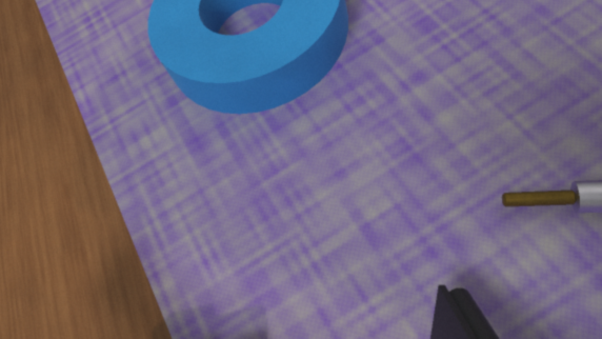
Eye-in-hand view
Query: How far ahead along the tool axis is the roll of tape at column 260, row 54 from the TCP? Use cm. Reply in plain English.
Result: In the pointing direction, the distance still to close between the jaws and the roll of tape is 6.8 cm.
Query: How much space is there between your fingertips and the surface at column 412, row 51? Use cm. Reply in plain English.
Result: The Euclidean distance from the gripper fingertips to the surface at column 412, row 51 is 11.2 cm.
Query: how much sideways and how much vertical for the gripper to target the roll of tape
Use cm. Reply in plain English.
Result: To face the roll of tape head-on, the hand should translate 1.3 cm to the right and 5.2 cm up.
